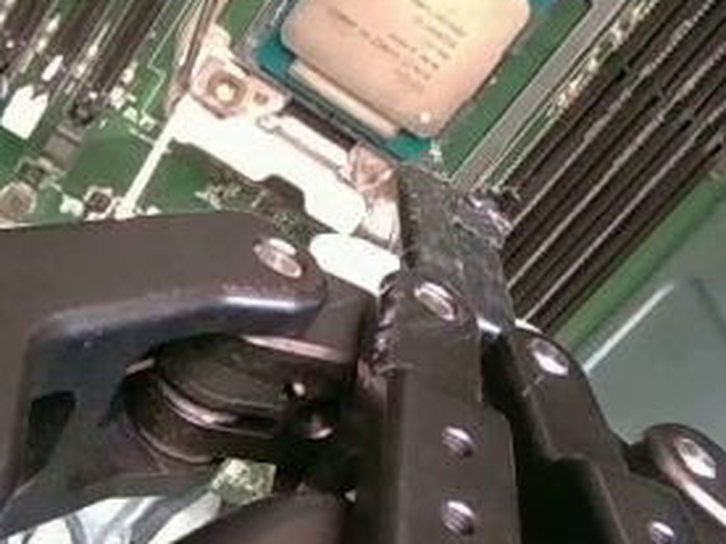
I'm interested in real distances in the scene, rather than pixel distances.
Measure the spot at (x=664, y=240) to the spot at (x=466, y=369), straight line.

6.4 inches

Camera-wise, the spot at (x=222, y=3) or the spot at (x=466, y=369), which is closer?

The spot at (x=466, y=369)

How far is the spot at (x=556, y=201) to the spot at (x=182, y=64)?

3.7 inches

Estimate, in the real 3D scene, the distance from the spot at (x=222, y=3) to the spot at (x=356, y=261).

4.4 inches

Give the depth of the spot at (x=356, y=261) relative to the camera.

5.4 inches

